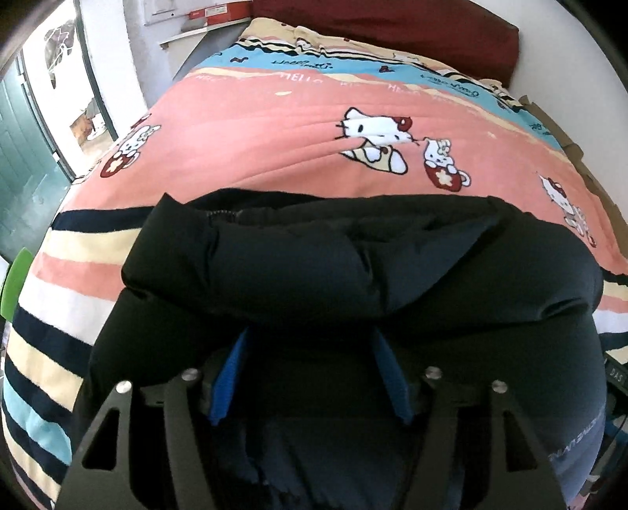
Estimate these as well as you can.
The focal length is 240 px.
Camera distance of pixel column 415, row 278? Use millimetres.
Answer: 120 millimetres from the camera.
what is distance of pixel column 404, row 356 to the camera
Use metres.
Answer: The camera is 0.093 metres from pixel column 404, row 356.
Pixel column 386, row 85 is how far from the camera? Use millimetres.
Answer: It's 470 millimetres away.
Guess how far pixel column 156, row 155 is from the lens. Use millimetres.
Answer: About 274 millimetres from the camera.
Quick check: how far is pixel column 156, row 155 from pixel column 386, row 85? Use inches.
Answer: About 21.7 inches.
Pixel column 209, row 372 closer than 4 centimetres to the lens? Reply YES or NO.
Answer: NO
